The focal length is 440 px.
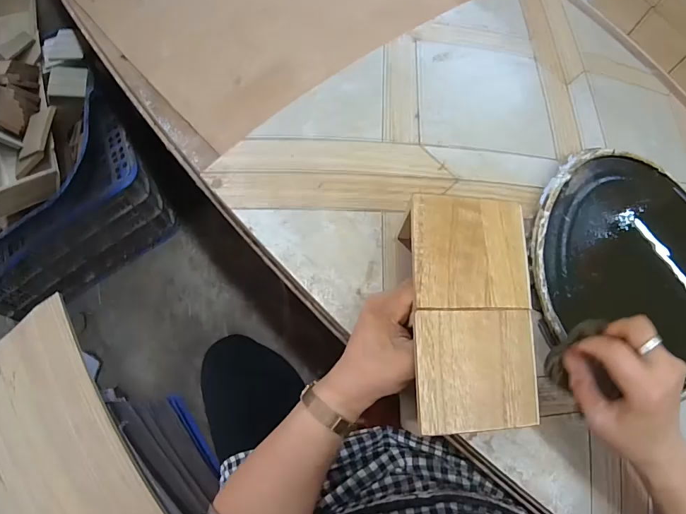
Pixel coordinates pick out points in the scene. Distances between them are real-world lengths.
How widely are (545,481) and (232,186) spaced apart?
0.41 m

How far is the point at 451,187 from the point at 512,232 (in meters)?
0.12

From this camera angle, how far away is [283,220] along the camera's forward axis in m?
0.41

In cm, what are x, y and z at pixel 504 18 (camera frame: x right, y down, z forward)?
(20.6, -33.9, 51.0)

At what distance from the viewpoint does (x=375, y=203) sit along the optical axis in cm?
41.2

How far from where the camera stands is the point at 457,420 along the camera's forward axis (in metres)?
0.27

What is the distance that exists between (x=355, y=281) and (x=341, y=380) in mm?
99

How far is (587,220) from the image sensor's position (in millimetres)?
405

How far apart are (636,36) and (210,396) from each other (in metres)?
0.83

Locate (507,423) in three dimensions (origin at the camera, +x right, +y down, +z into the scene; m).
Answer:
(0.112, 0.117, 0.272)

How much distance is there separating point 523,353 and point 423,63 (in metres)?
0.36

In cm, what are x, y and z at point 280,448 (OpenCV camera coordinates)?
(-5.4, 14.6, 31.2)

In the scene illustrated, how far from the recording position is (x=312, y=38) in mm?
484

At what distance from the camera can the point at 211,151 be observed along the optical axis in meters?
0.45

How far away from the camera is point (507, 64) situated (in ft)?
1.58

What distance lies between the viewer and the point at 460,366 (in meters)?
0.28

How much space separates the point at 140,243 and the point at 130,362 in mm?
316

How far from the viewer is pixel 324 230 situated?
404mm
